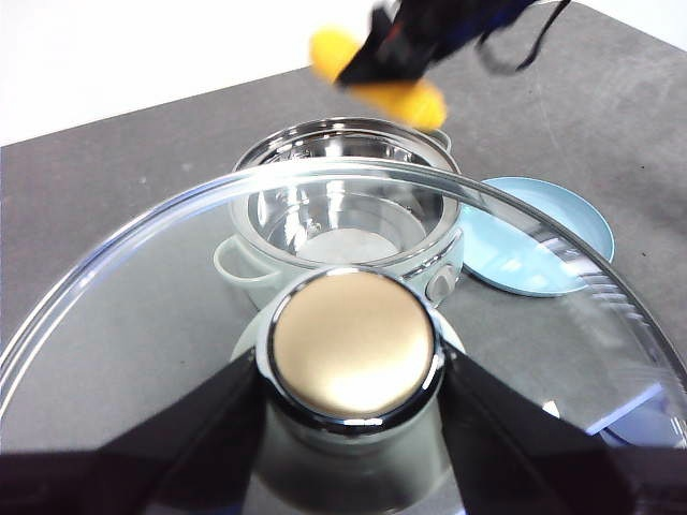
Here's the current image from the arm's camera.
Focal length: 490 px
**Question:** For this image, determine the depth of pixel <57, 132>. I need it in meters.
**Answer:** I'd say 0.807 m.

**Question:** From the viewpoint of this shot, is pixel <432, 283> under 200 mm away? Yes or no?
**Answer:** No.

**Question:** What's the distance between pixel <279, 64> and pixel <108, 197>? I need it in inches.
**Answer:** Somewhere around 16.4 in.

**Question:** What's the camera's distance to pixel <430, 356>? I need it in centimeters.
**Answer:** About 10.0 cm from the camera.

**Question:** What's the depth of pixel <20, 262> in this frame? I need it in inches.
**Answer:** 24.0 in.

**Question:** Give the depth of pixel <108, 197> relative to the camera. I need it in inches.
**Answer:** 27.1 in from the camera.

